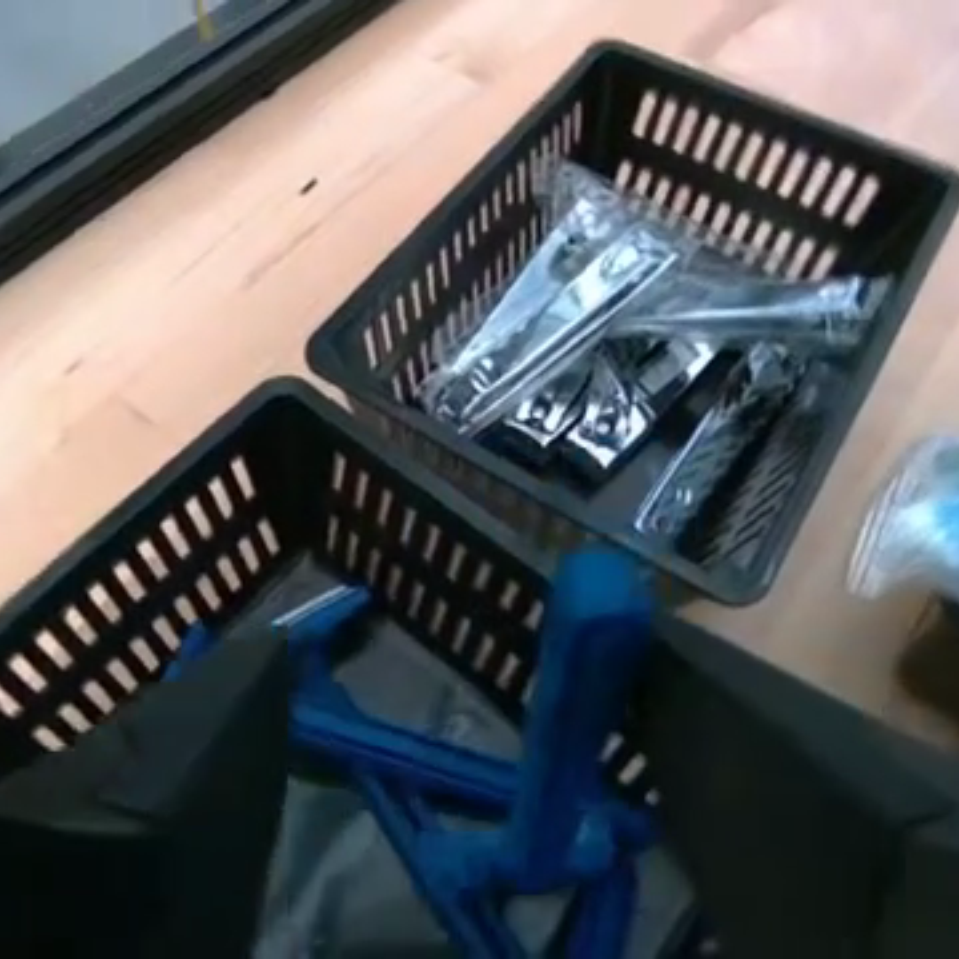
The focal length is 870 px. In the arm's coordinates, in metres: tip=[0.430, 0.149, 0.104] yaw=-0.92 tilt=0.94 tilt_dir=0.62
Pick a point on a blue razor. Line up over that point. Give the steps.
Blue razor: pixel (590, 677)
Spot straight below the gripper: (411, 816)
Error right in the picture ≈ 0.013 m
Error up in the picture ≈ -0.009 m, after correcting for the viewing angle (in raw pixels, the point is above the landing spot)
Picture right, in the arm's axes = (cos(yaw), sin(yaw)) = (cos(-0.92), sin(-0.92)) = (0.606, -0.796)
Picture up, in the arm's axes = (-sin(yaw), cos(yaw)) = (0.796, 0.606)
Move = error right × picture right + error up × picture up = 0.013 × (0.606, -0.796) + (-0.009) × (0.796, 0.606) = (0.001, -0.016) m
Target = tip + move = (0.430, 0.149) + (0.001, -0.016) = (0.431, 0.133) m
Distance to move = √(0.001² + (-0.016)²) = 0.016 m
Lined up to begin with (within 0.02 m)? 0.016 < 0.02, so yes
